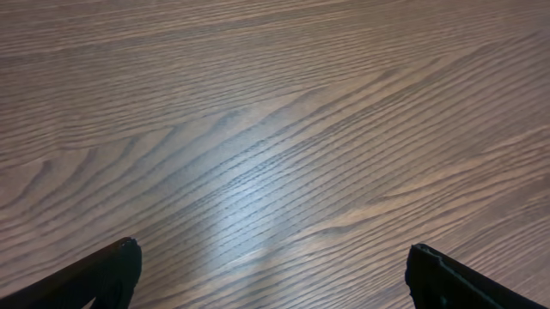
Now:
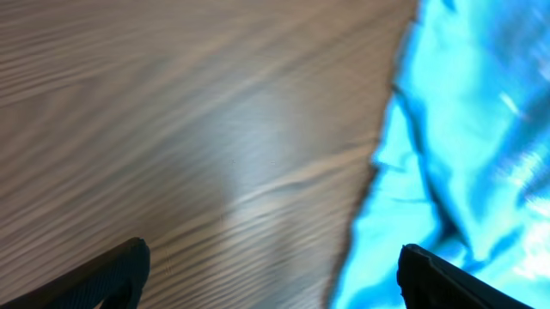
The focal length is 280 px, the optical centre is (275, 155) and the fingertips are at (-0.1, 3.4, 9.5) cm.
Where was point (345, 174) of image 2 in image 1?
[380, 223]
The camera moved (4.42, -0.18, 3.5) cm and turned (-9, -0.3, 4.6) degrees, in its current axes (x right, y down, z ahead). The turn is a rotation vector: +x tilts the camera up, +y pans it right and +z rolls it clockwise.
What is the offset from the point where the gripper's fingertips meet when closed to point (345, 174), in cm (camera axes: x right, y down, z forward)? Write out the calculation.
In image 1: (380, 223)
Lens distortion: small
Without the rotation = (380, 223) rotated by (9, 0.3, -4.6) degrees = (383, 169)
Disparity in x = 383 − 345 = 38 px
Pixels from centre = 383 − 275 = 108 px
Depth = (focal length × move right − pixels from centre × move ahead) / disparity = (280 × 4.42 − 108 × 3.5) / 38 = (1237.6 − 378) / 38 = 859.6 / 38 = 22.6 cm
Right of the camera = (x − centre x) × depth / focal length = (345 − 275) × 22.6 / 280 = 5.7 cm
Down from the camera = (y − centre y) × depth / focal length = (174 − 155) × 22.6 / 280 = 1.5 cm
From the fingertips = (right, down, depth) − fingertips = (5.7, 1.5, 22.6) − (-0.1, 3.4, 9.5) = (5.8, -1.9, 13.1) cm
Between the fingers? no
